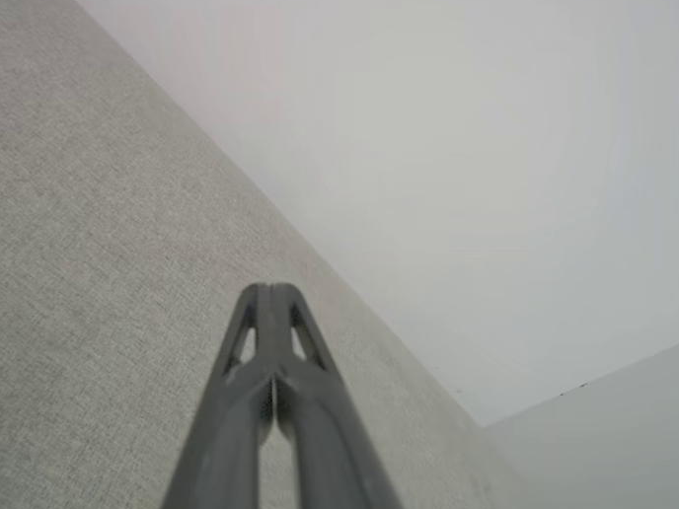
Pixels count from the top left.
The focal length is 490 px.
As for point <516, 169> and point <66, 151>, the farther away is point <516, 169>.
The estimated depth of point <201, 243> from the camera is 30.9 centimetres.
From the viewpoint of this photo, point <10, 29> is 27.9 centimetres away.
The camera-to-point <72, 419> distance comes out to 18.1 centimetres.
